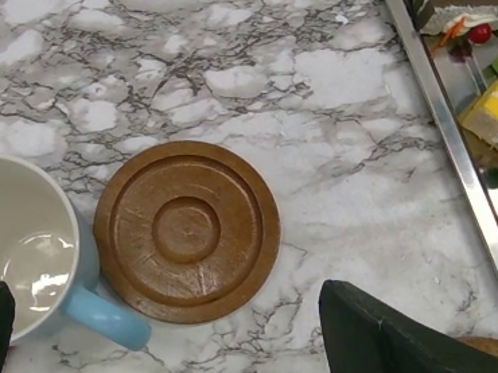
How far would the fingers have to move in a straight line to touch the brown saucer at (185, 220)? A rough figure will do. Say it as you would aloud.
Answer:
Seventeen centimetres.
